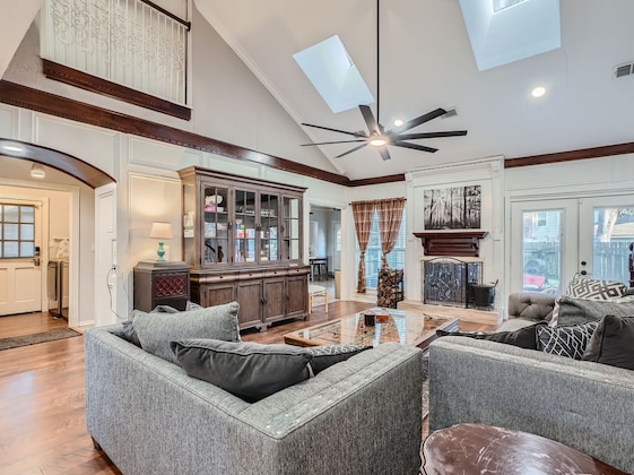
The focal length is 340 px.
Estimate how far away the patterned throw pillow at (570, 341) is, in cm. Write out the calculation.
Edges: (536, 333), (595, 329)
Physical size ≈ 26.5 cm
Size in pixels = √((595 - 536)² + (333 - 329)²) = 59 px
Depth = focal length × physical size / size in pixels = 340 × 26.5 / 59 = 152.7 cm
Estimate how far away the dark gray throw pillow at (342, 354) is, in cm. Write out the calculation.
Edges: (311, 358), (372, 348)
Physical size ≈ 26.5 cm
Size in pixels = √((372 - 311)² + (358 - 348)²) = 62 px
Depth = focal length × physical size / size in pixels = 340 × 26.5 / 62 = 145.3 cm
